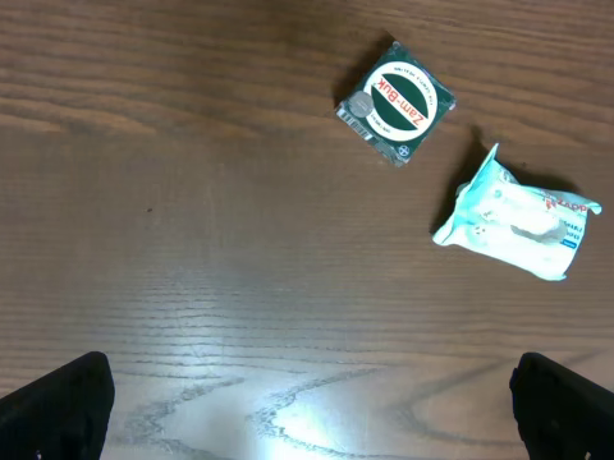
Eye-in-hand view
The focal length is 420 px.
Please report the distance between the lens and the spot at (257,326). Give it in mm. 315 millimeters
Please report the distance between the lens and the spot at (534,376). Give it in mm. 85 millimeters
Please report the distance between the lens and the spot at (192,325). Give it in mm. 308 millimeters
